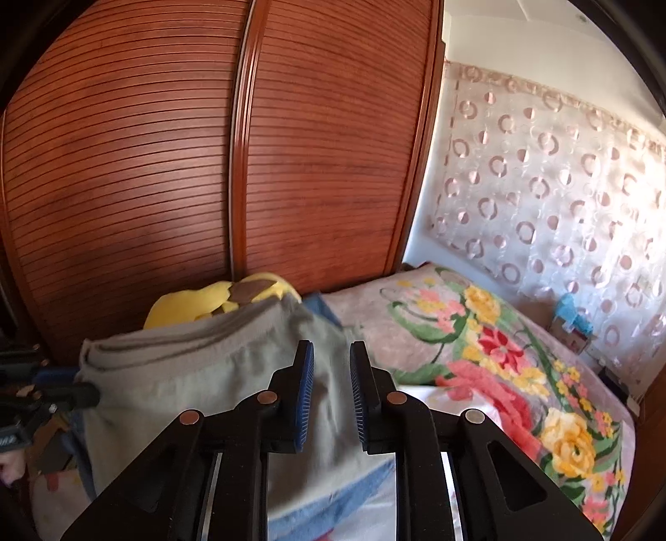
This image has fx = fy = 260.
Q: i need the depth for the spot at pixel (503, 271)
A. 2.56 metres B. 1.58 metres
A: B.
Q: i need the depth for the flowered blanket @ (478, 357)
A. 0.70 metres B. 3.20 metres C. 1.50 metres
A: A.
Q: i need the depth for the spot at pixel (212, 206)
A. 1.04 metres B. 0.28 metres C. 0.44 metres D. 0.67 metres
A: D.
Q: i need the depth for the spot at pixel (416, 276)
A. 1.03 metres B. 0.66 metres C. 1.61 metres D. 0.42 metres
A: A.
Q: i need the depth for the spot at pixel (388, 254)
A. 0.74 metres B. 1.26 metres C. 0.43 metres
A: B.
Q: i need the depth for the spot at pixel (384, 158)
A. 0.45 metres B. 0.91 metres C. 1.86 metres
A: B.
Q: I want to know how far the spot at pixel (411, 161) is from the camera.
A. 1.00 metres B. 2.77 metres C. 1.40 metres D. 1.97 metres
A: A.
